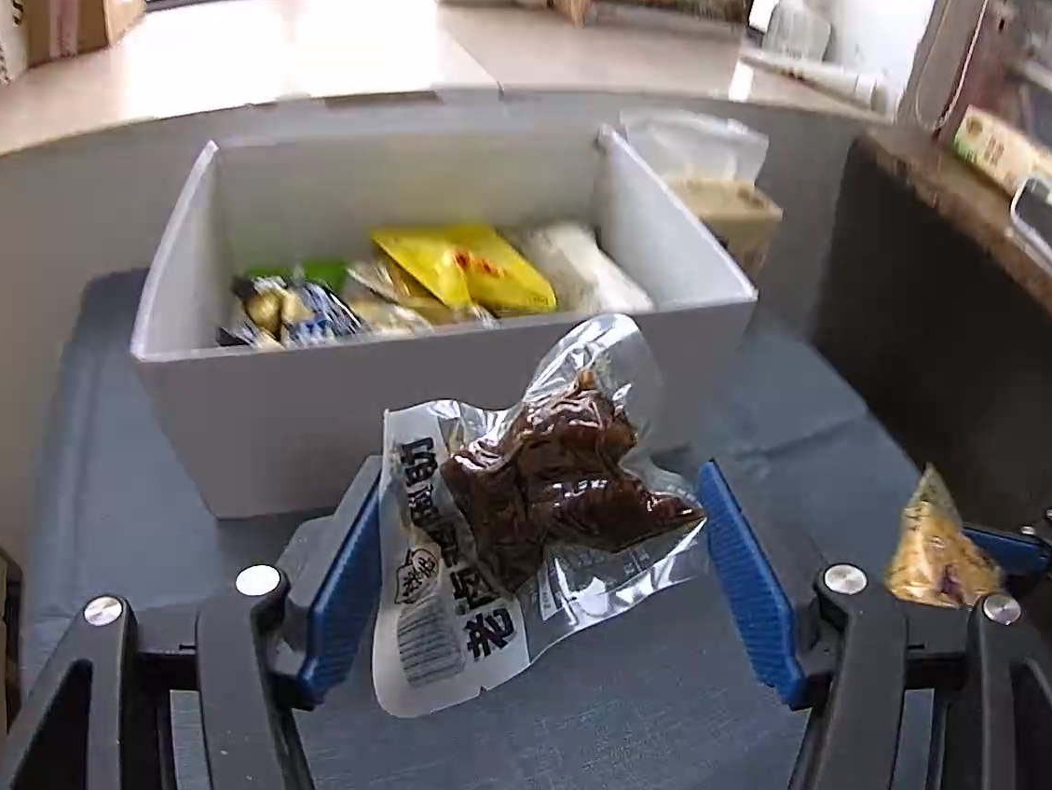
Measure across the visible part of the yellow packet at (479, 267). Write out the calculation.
True size ≈ 9.7 cm
Endpoints: (389, 256), (540, 275)
Size in the image = √((540 - 389)² + (275 - 256)²) = 152 px
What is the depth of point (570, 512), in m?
0.110
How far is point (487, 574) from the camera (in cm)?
10.7
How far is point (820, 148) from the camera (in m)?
0.625
